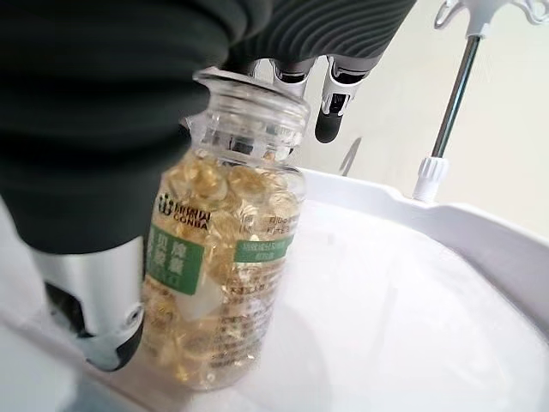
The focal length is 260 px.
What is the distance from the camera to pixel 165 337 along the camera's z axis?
0.081 meters

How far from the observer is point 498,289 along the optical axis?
0.199m

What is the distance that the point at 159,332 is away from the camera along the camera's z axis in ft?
0.265
